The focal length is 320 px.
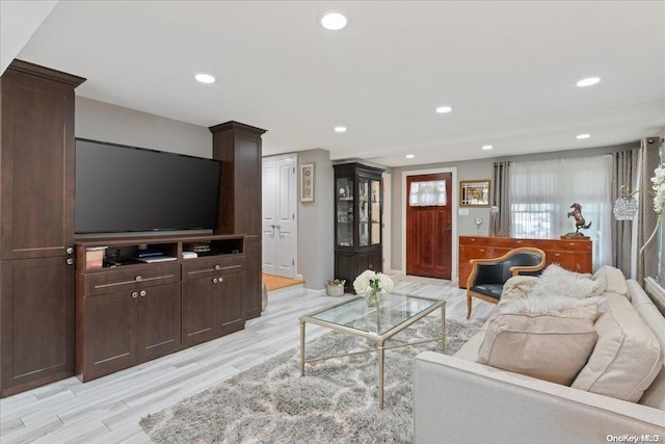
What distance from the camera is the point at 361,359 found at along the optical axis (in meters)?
2.66

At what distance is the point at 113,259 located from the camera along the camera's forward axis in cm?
277

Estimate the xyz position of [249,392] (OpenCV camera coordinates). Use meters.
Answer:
(-0.56, 1.15, 2.16)

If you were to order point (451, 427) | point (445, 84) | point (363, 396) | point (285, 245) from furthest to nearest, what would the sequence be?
point (285, 245) → point (445, 84) → point (363, 396) → point (451, 427)

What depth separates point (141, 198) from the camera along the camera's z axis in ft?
9.74

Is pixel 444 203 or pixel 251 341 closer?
pixel 251 341

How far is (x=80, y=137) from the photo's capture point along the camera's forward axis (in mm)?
2748

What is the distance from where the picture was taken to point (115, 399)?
213 centimetres

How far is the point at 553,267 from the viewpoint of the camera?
8.59 ft

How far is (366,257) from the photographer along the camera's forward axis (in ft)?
17.3

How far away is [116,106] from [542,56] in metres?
3.53

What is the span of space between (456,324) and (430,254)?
8.92ft

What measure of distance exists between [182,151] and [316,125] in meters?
1.52

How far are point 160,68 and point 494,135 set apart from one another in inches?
138

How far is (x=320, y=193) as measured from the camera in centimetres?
496

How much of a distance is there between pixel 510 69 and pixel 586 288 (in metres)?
1.57

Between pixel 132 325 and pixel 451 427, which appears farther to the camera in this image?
pixel 132 325

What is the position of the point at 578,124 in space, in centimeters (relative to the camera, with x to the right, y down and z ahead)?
(255, -101, 332)

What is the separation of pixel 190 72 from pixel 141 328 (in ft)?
6.75

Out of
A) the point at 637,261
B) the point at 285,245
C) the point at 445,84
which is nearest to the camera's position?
the point at 445,84

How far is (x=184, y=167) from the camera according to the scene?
129 inches

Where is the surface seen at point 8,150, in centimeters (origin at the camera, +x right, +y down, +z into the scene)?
(-220, -49, 218)

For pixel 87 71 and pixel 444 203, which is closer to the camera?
pixel 87 71
